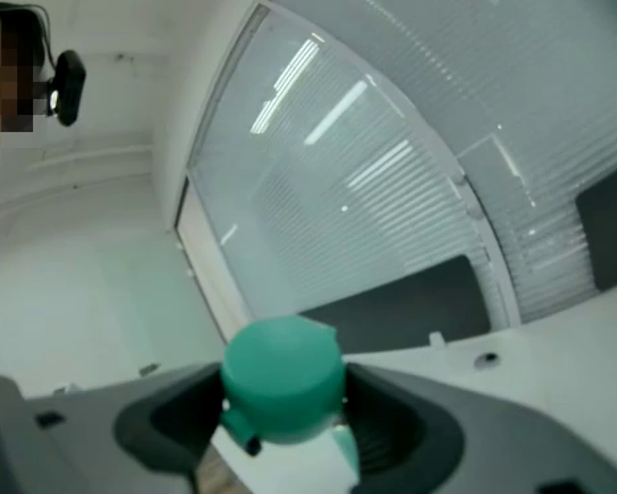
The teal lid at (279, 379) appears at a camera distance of 67 millimetres.
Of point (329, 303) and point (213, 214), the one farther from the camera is point (213, 214).
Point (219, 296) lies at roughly 2203 millimetres from the camera.
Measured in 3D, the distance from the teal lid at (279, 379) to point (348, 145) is 702 millimetres.
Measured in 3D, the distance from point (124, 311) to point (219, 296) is 1082 millimetres.
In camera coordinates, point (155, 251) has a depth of 1816 millimetres.
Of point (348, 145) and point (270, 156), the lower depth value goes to point (348, 145).
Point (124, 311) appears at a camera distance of 1361 millimetres.
